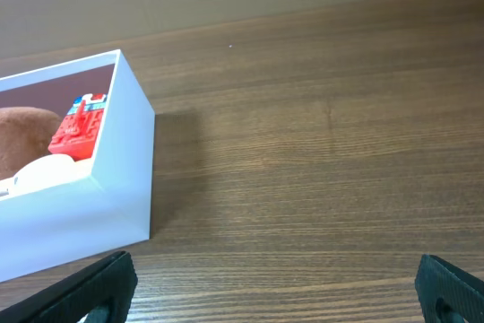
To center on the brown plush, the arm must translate left.
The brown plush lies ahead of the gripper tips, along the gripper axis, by 179 mm.
